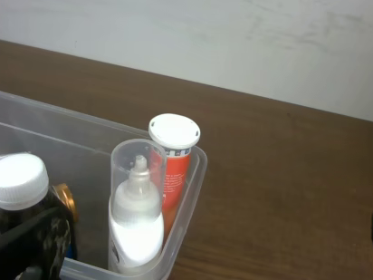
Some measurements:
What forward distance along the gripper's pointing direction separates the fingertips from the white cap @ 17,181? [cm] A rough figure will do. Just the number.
7

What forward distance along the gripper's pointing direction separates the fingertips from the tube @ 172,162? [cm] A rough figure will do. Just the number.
9

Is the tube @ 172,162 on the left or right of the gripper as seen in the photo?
left

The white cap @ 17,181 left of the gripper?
yes

